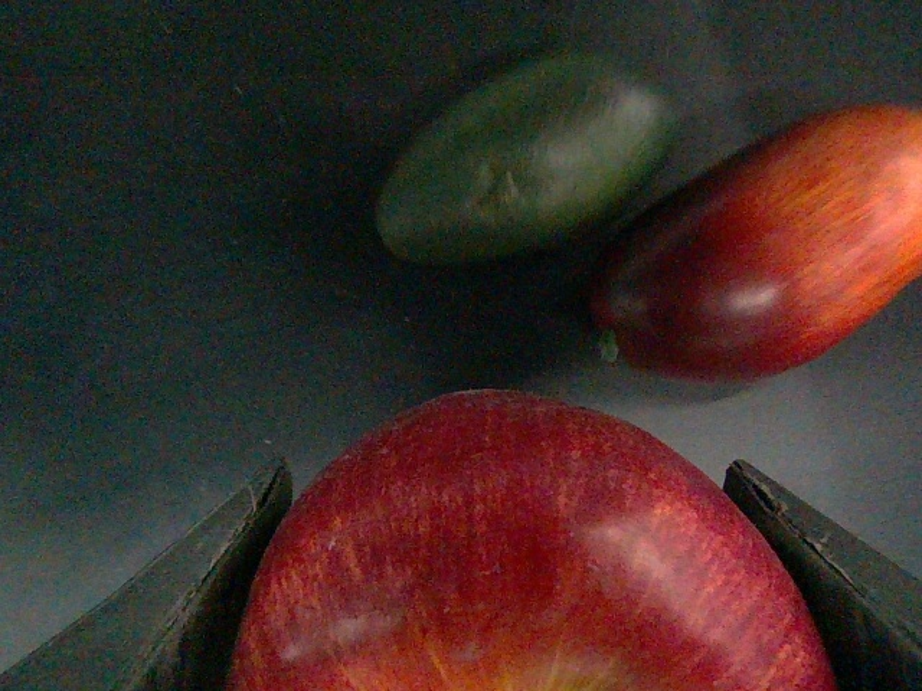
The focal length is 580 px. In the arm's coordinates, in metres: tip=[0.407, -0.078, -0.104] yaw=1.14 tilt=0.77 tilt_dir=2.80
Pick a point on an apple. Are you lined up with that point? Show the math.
Apple: at (510, 540)
Going straight down, the gripper lands at: (506, 480)
Error right in the picture ≈ 0.000 m
Error up in the picture ≈ -0.008 m
Picture right, in the arm's axes = (cos(yaw), sin(yaw)) = (cos(1.14), sin(1.14)) = (0.418, 0.909)
Picture up, in the arm's axes = (-sin(yaw), cos(yaw)) = (-0.909, 0.418)
Move = error right × picture right + error up × picture up = 0.000 × (0.418, 0.909) + (-0.008) × (-0.909, 0.418) = (0.007, -0.003) m
New position = tip + move = (0.407, -0.078) + (0.007, -0.003) = (0.414, -0.081) m
Length of the move = √(0.007² + (-0.003)²) = 0.008 m
Lined up (within 0.02 m)? 0.008 < 0.02, so yes
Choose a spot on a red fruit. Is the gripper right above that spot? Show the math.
Red fruit: at (754, 269)
Going straight down, the gripper lands at: (506, 480)
Error right in the picture ≈ 0.066 m
Error up in the picture ≈ 0.056 m
Picture right, in the arm's axes = (cos(yaw), sin(yaw)) = (cos(1.14), sin(1.14)) = (0.418, 0.909)
Picture up, in the arm's axes = (-sin(yaw), cos(yaw)) = (-0.909, 0.418)
Move = error right × picture right + error up × picture up = 0.066 × (0.418, 0.909) + 0.056 × (-0.909, 0.418) = (-0.023, 0.083) m
New position = tip + move = (0.407, -0.078) + (-0.023, 0.083) = (0.384, 0.005) m
Length of the move = √((-0.023)² + 0.083²) = 0.086 m
Lined up (within 0.02 m)? 0.086 ≥ 0.02, so no
